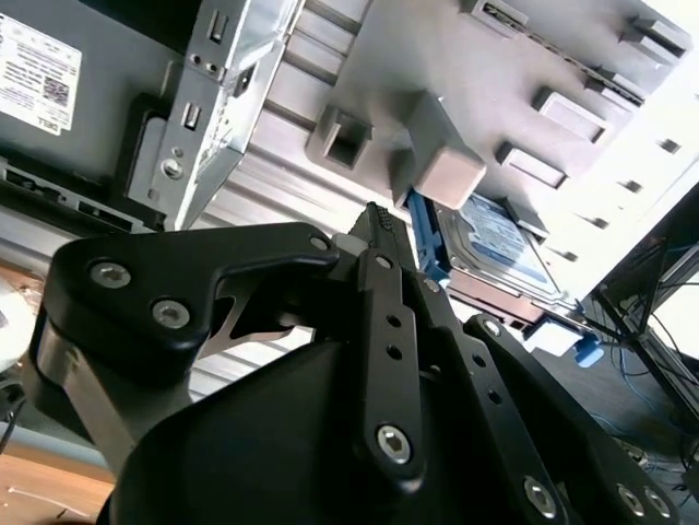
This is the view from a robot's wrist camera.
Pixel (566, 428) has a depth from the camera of 9 centimetres.
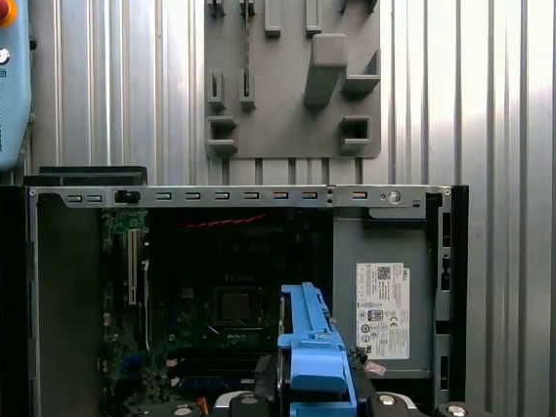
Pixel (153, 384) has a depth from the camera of 45 centimetres.
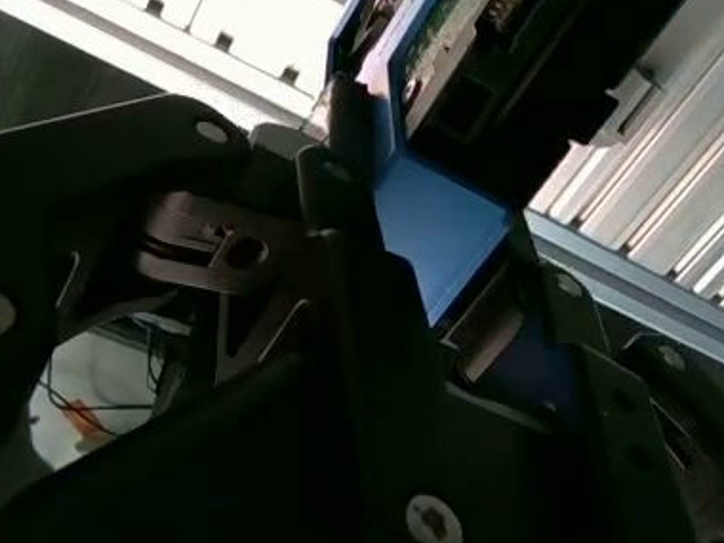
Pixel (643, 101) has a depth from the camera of 39 centimetres.
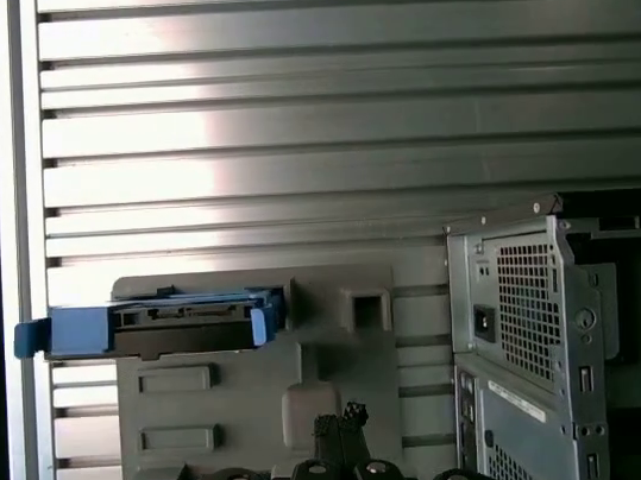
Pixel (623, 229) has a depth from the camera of 21 centimetres.
